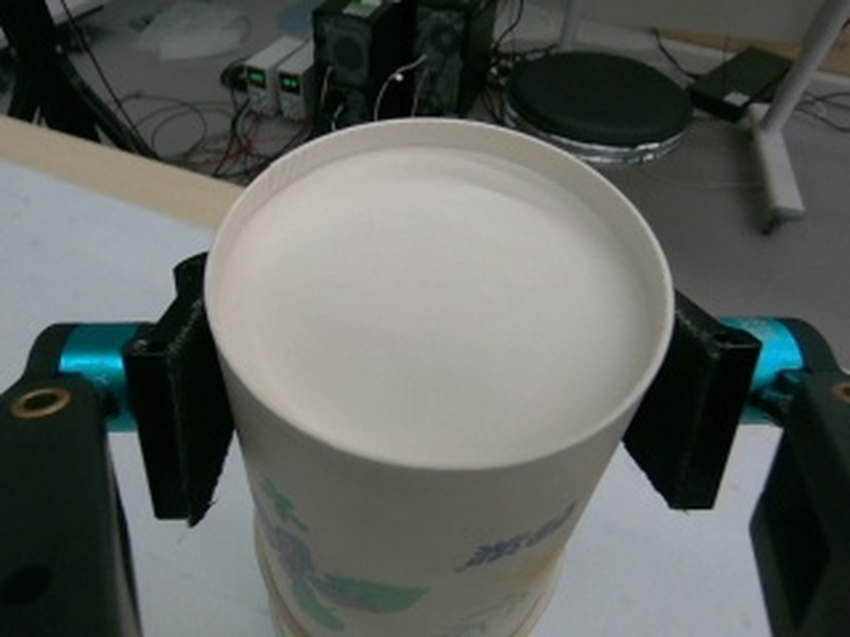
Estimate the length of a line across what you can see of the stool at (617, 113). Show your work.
True span ≈ 30.5 cm
Edges: (518, 66), (676, 142)
Span in pixels = √((676 - 518)² + (142 - 66)²) = 175 px
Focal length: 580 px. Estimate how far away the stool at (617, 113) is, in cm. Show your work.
Distance = focal length × true span / span in pixels = 580 × 30.5 / 175 = 101.1 cm
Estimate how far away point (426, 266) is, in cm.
8.8
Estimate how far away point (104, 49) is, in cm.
207.7
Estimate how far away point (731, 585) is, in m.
0.258
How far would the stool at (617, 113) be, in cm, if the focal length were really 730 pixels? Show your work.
Distance = focal length × true span / span in pixels = 730 × 30.5 / 175 = 127.2 cm
